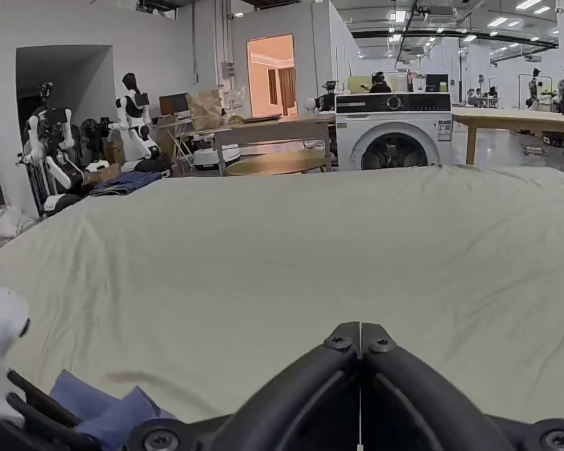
Question: I want to know how far the surface at (x=413, y=205) is from the camera.
Answer: roughly 2.0 ft

Question: What distance separates the surface at (x=335, y=46) from the camera?
Answer: roughly 18.7 ft

Question: Is the surface at (x=118, y=148) at less than 30 ft from the camera?
Answer: yes

Question: How far away from the viewer does the surface at (x=226, y=124) sit?
Answer: roughly 5.7 ft

Question: Tell which is farther away: the surface at (x=311, y=220) or the surface at (x=450, y=332).
Answer: the surface at (x=311, y=220)

